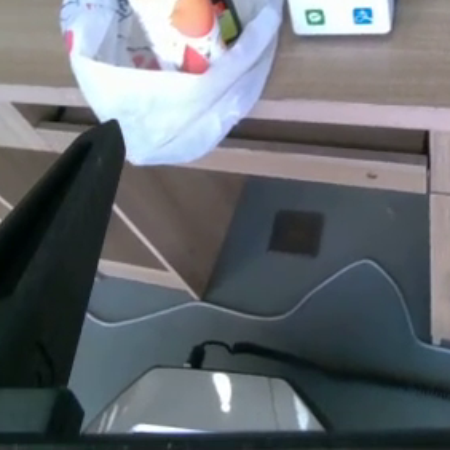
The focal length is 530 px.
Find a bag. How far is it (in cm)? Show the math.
Location: (177, 109)
Edges: (61, 19), (281, 19)
Size in the image = 281 - 61 = 220 px
Actual size ≈ 19.7 cm
Depth = focal length * actual size / size in the image = 530 * 19.7 / 220 = 47.5 cm
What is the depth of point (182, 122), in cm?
44.7
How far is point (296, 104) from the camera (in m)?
0.472
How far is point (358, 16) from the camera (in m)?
0.480
